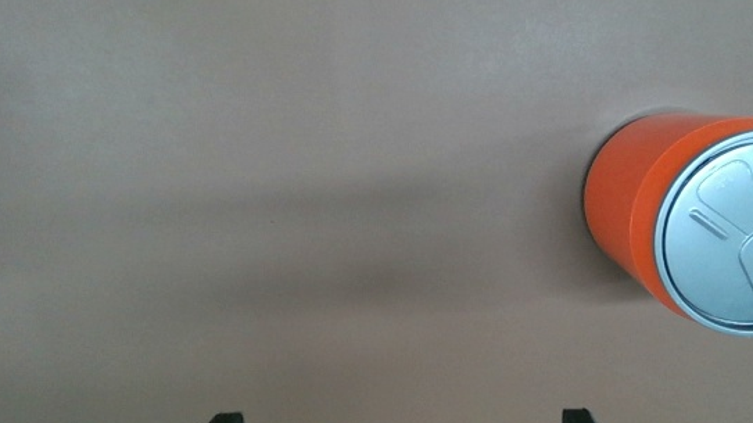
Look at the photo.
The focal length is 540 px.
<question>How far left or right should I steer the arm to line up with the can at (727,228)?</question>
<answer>Something like 23.5 cm to the right.</answer>
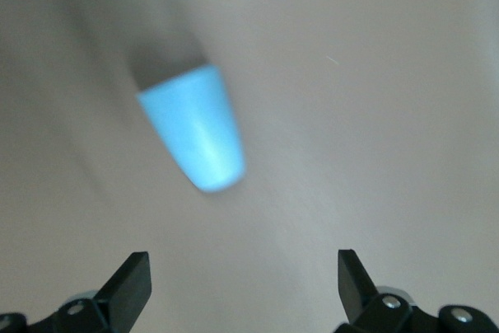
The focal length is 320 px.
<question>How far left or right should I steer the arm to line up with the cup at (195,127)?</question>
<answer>Something like 5.0 cm to the left.</answer>
